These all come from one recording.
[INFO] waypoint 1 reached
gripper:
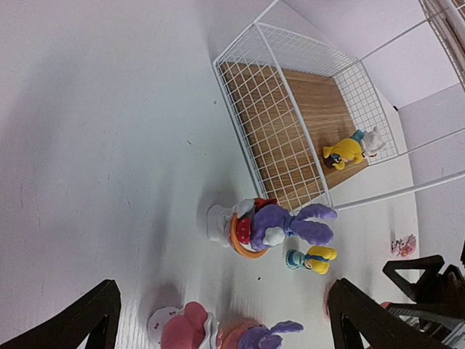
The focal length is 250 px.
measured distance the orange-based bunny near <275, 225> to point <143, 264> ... 4.3 in
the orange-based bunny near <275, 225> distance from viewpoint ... 6.8 in
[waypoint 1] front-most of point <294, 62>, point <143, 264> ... Point <143, 264>
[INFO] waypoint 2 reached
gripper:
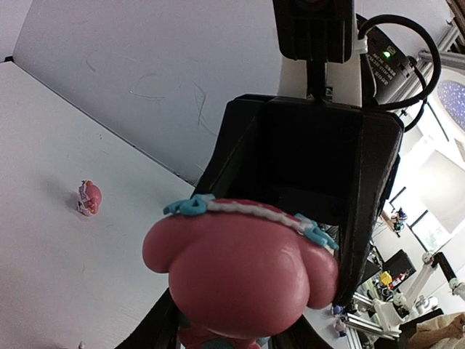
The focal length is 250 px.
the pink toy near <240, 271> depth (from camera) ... 2.6 in
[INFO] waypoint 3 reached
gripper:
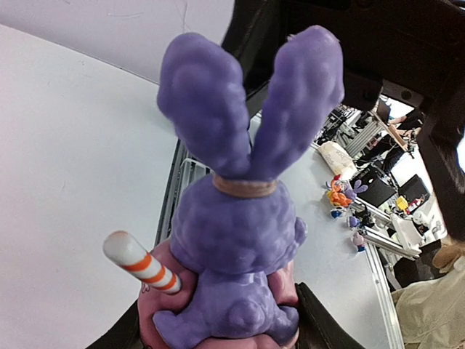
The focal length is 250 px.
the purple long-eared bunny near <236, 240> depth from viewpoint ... 2.4 in
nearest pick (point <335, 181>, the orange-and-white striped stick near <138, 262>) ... The orange-and-white striped stick near <138, 262>
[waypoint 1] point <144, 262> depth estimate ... 7.2 in
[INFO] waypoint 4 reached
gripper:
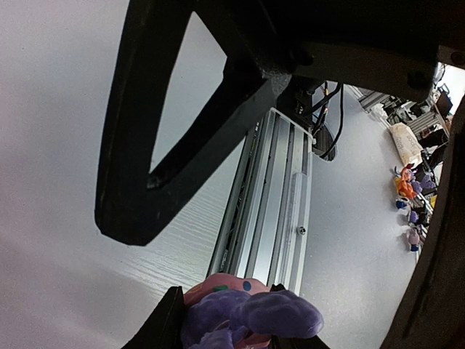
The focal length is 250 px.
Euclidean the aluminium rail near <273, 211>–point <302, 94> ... 9.3 in
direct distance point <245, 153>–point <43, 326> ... 11.3 in
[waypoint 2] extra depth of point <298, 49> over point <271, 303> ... 2.2 in
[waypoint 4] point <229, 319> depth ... 2.6 in
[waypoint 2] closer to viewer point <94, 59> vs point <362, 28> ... Point <362, 28>
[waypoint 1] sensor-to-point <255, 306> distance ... 9.0 in
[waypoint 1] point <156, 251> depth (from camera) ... 7.6 in
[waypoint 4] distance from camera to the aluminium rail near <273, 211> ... 11.2 in
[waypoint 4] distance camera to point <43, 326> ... 5.2 in
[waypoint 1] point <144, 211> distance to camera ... 7.7 in
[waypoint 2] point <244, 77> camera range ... 23.4 in
